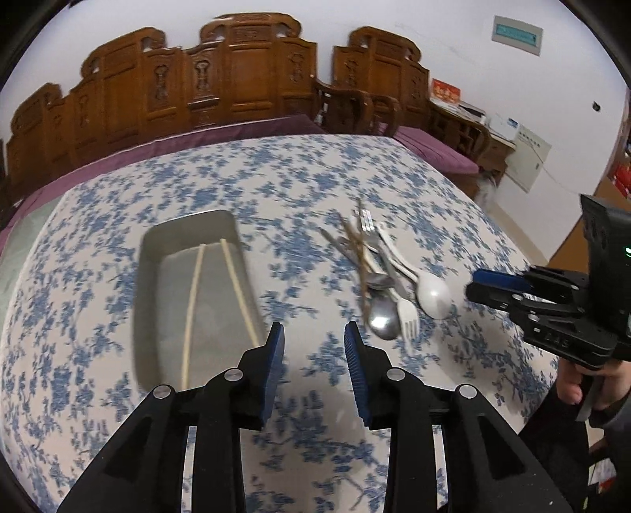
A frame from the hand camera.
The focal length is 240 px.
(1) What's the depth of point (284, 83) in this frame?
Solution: 98.1 cm
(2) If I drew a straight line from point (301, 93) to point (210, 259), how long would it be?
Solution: 118.5 cm
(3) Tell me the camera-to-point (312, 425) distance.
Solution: 18.5 cm
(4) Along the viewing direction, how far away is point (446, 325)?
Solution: 26.7 cm
